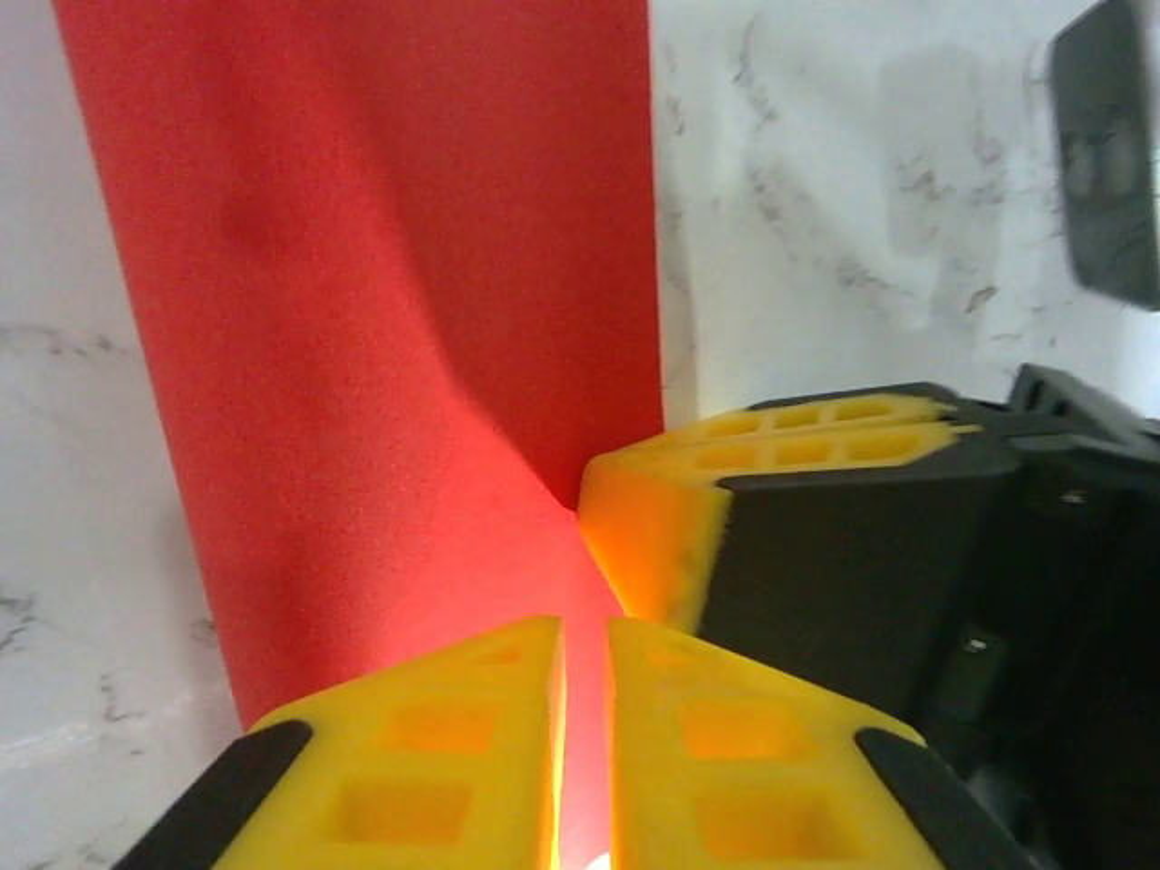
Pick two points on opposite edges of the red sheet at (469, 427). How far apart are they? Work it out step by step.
True size ≈ 8.6 cm
Edge pixels: (168, 438), (659, 421)
Size in pixels = √((659 − 168)² + (438 − 421)²) = 491 px
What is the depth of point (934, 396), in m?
0.131
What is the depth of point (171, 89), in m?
0.087
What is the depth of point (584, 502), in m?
0.133
